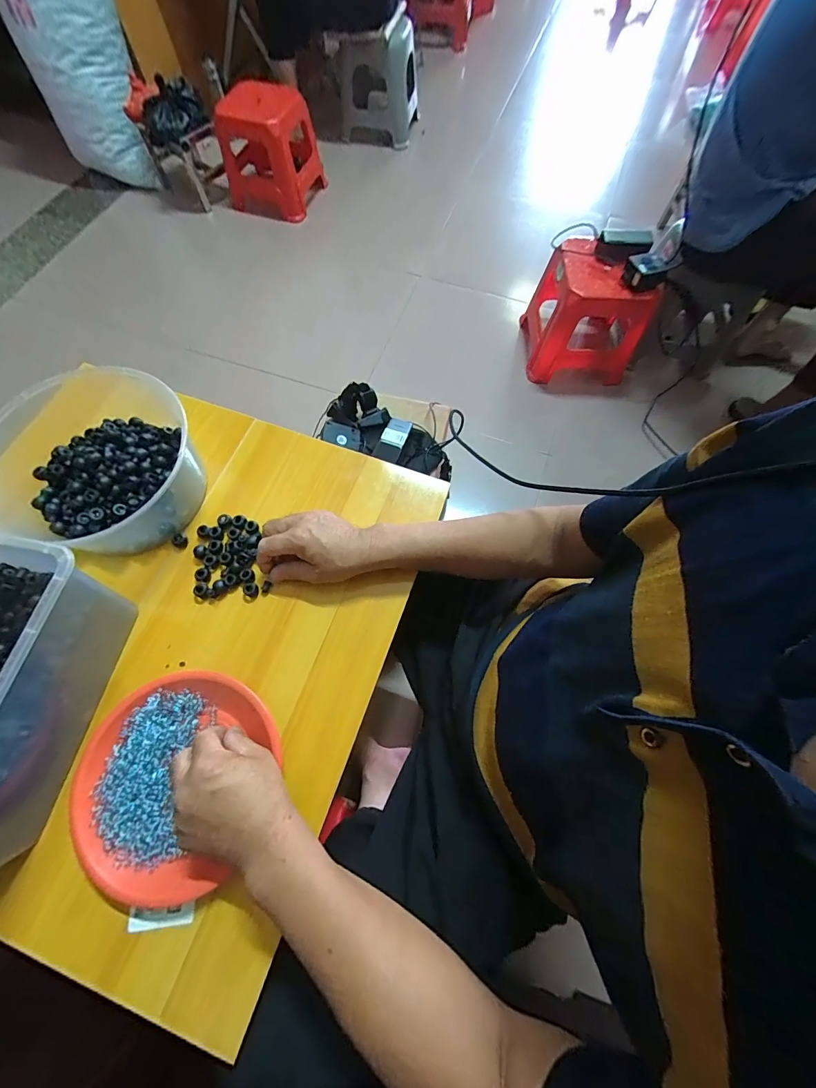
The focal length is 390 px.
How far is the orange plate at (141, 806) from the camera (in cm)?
38.5
